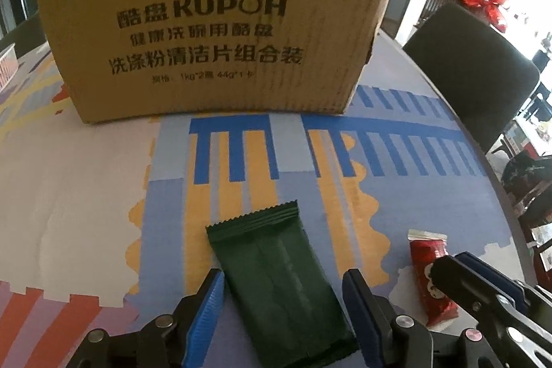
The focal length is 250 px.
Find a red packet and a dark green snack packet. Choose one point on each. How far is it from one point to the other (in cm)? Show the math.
Red packet: at (425, 260), depth: about 12.5 cm
Dark green snack packet: at (283, 292), depth: about 11.3 cm
Difference across the image: about 8.3 cm
Depth difference = 12.5 - 11.3 = 1.2 cm
Straight-line distance = sqrt(difference across the image^2 + depth difference^2) = sqrt(8.3^2 + 1.2^2) = 8.4 cm
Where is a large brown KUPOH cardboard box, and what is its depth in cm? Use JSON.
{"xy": [214, 33], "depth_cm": 11.5}
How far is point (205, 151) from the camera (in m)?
0.160
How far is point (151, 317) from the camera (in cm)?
10.8
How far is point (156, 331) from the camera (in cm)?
6.8
